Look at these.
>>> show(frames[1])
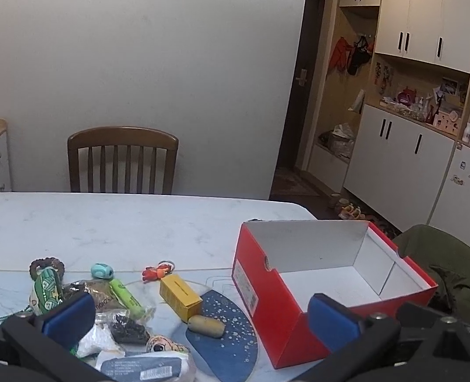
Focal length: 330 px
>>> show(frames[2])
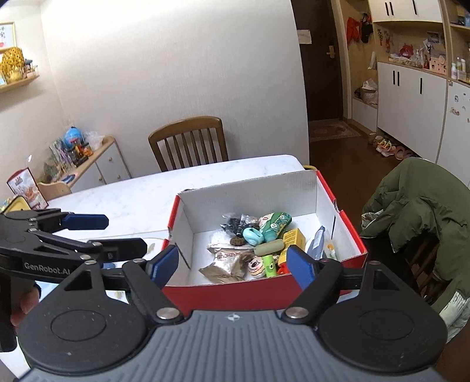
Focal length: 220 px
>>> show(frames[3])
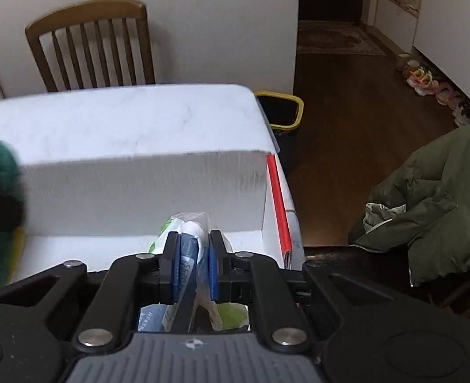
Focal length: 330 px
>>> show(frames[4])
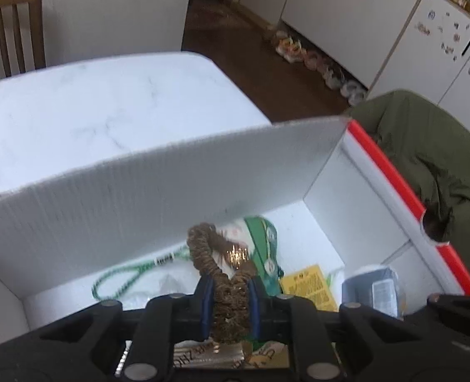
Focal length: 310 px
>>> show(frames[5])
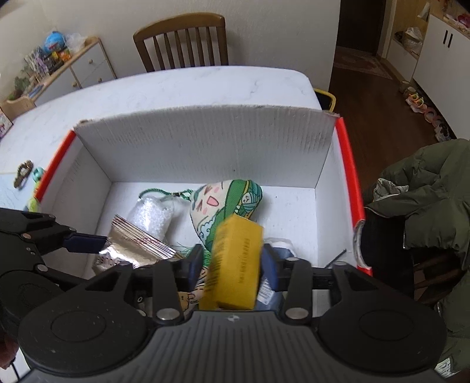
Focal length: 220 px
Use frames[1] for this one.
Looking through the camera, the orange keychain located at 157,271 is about 51.3 cm away.
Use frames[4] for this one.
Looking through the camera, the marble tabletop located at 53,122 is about 30.2 cm away.
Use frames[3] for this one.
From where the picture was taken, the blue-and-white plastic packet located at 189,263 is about 12.3 cm away.
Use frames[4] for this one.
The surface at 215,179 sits 20.8 cm from the camera.
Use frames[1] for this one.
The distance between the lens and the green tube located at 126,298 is 44.2 cm.
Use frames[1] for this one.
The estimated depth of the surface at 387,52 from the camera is 231.3 cm.
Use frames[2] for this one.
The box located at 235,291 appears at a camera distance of 25.5 cm.
